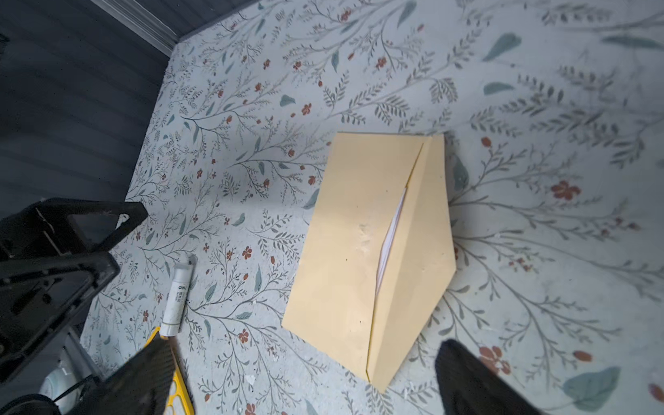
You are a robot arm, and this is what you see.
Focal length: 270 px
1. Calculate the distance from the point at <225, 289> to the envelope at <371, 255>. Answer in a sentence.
The estimated distance from the envelope at <371, 255> to the point at <225, 289> is 0.216 metres.
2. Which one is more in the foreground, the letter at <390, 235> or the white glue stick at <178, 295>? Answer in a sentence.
Of the letter at <390, 235> and the white glue stick at <178, 295>, the shallower in depth is the letter.
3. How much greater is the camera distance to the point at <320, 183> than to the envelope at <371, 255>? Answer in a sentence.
Seen from the camera, the point at <320, 183> lies further off than the envelope at <371, 255> by about 0.056 metres.
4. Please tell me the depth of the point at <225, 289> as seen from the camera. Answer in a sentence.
The point at <225, 289> is at a depth of 0.365 metres.
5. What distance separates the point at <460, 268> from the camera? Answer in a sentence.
The depth of the point at <460, 268> is 0.237 metres.
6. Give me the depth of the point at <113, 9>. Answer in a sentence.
The point at <113, 9> lies at roughly 0.596 metres from the camera.
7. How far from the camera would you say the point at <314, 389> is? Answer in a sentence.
Looking through the camera, the point at <314, 389> is about 0.273 metres away.
